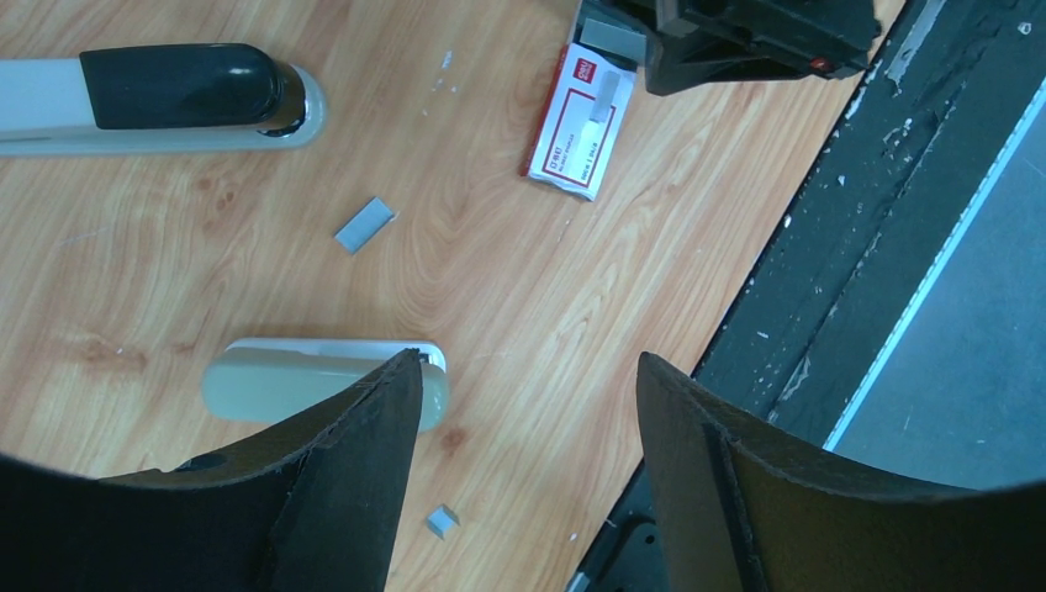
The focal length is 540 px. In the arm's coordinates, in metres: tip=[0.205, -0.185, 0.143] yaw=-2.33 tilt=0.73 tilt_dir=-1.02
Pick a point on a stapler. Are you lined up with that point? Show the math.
Stapler: at (209, 98)
Going straight down, the gripper lands at: (469, 286)
Offset right in the picture ≈ -0.098 m
Offset up in the picture ≈ 0.078 m
Picture right, in the arm's axes = (cos(yaw), sin(yaw)) = (cos(-2.33), sin(-2.33)) = (-0.688, -0.725)
Picture up, in the arm's axes = (-sin(yaw), cos(yaw)) = (0.725, -0.688)
Move = offset right × picture right + offset up × picture up = -0.098 × (-0.688, -0.725) + 0.078 × (0.725, -0.688) = (0.124, 0.017) m
Goal = tip + move = (0.205, -0.185) + (0.124, 0.017) = (0.329, -0.168) m
Distance to move = √(0.124² + 0.017²) = 0.125 m
Lined up (within 0.02 m)? 0.125 ≥ 0.02, so no
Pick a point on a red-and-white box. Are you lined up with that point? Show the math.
Red-and-white box: at (590, 93)
Going straight down, the gripper lands at: (469, 286)
Offset right in the picture ≈ 0.058 m
Offset up in the picture ≈ 0.097 m
Picture right, in the arm's axes = (cos(yaw), sin(yaw)) = (cos(-2.33), sin(-2.33)) = (-0.688, -0.725)
Picture up, in the arm's axes = (-sin(yaw), cos(yaw)) = (0.725, -0.688)
Move = offset right × picture right + offset up × picture up = 0.058 × (-0.688, -0.725) + 0.097 × (0.725, -0.688) = (0.030, -0.109) m
Goal = tip + move = (0.205, -0.185) + (0.030, -0.109) = (0.235, -0.294) m
Distance to move = √(0.030² + (-0.109)²) = 0.113 m
Lined up (within 0.02 m)? 0.113 ≥ 0.02, so no
